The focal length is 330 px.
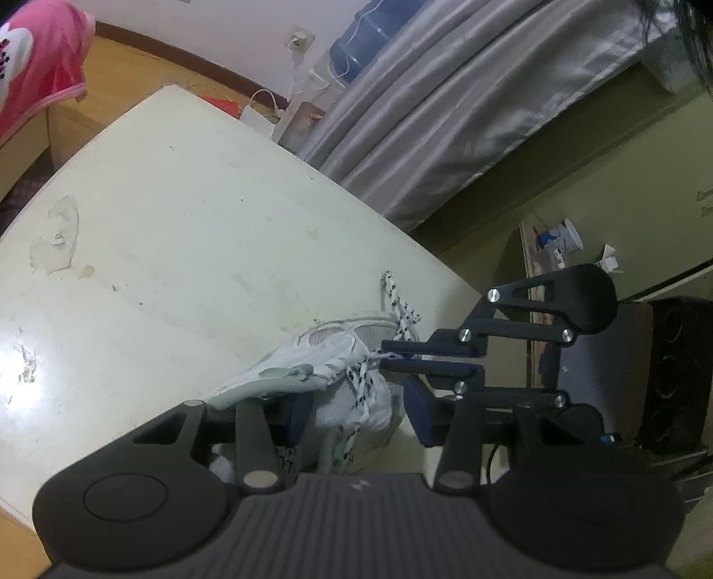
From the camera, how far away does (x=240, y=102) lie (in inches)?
41.11

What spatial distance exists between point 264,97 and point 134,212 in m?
1.159

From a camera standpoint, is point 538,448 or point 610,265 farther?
point 610,265

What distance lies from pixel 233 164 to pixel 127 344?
182 mm

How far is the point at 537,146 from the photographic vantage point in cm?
79.3

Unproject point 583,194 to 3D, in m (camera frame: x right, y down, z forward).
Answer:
(0.632, -0.305, 0.740)

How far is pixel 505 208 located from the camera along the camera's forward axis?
0.868m

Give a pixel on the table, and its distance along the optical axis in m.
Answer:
(178, 201), 0.224 m

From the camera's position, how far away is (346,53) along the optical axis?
2.395ft

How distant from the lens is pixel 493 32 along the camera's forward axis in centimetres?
47.8

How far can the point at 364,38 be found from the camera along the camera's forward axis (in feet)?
2.211

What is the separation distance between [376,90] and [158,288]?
77.4 centimetres

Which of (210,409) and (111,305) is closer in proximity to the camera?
(210,409)

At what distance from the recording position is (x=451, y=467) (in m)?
0.062

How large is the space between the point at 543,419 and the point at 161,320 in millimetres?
215

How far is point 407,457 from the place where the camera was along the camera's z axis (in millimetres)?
264

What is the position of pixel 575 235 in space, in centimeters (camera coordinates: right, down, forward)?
(63.1, -19.7, 80.4)

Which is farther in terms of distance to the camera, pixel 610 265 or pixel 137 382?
pixel 610 265
